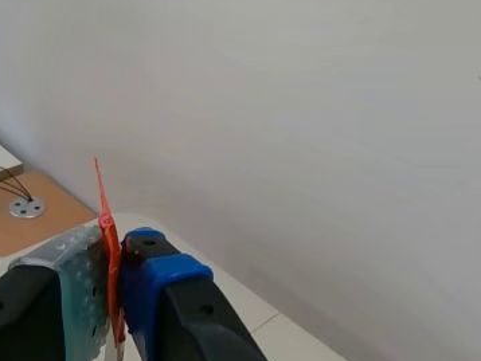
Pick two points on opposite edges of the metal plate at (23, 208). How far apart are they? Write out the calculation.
True size ~ 7.1 cm
Opposite edges: (10, 208), (45, 208)
Size in the image = 45 - 10 = 35 px
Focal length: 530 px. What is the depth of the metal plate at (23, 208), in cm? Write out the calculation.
Distance = focal length * true size / size in the image = 530 * 7.1 / 35 = 107.5 cm
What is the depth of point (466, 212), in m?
0.549
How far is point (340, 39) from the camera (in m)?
0.580
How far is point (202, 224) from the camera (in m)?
0.866
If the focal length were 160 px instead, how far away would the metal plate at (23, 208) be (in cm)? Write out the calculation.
Distance = focal length * true size / size in the image = 160 * 7.1 / 35 = 32.5 cm
